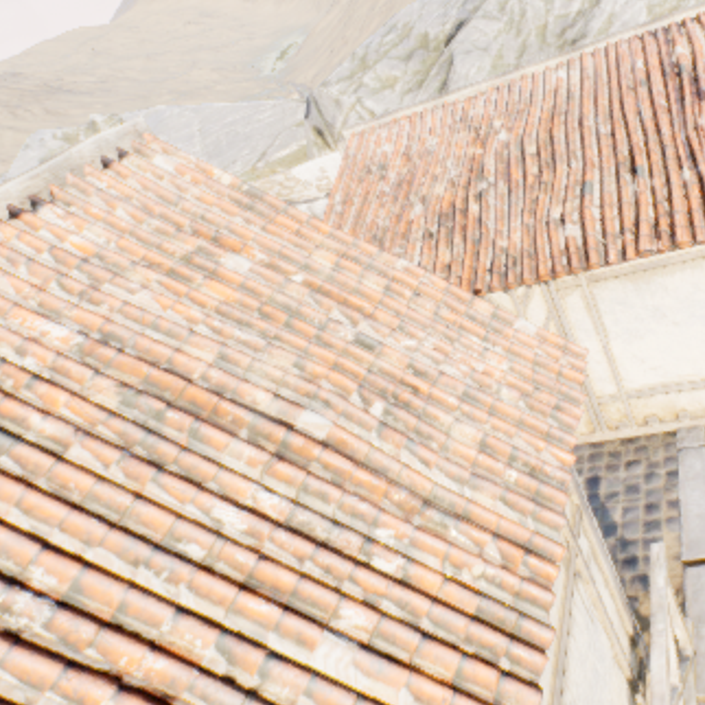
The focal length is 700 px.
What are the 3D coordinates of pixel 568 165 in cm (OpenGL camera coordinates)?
(263, 229, -802)

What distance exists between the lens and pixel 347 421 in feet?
15.0

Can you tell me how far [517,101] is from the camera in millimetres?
9419

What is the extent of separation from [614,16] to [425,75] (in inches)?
215

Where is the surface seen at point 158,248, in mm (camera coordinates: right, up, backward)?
(-1319, 768, -5222)

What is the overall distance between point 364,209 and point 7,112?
86761mm

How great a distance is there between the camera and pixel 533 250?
750 cm

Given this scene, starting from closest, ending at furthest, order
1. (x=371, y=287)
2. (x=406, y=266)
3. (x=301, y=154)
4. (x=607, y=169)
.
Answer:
1. (x=371, y=287)
2. (x=406, y=266)
3. (x=607, y=169)
4. (x=301, y=154)

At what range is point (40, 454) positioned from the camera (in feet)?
12.5

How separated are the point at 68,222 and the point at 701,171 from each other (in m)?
5.86

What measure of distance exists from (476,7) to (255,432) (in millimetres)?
19462

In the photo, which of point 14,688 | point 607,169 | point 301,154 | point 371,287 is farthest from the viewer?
point 301,154

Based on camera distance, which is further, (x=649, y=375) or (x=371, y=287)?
(x=649, y=375)

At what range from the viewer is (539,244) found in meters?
7.43

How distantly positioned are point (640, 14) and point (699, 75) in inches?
409

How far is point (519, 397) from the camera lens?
5.12m

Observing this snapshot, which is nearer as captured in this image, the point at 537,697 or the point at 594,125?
the point at 537,697

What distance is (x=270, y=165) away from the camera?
2369 centimetres

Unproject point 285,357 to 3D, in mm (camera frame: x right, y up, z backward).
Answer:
(-397, -9, -4764)

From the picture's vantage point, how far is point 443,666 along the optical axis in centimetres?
360

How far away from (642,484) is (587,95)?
199 inches

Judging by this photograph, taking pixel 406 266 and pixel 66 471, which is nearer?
pixel 66 471

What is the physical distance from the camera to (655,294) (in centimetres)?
779
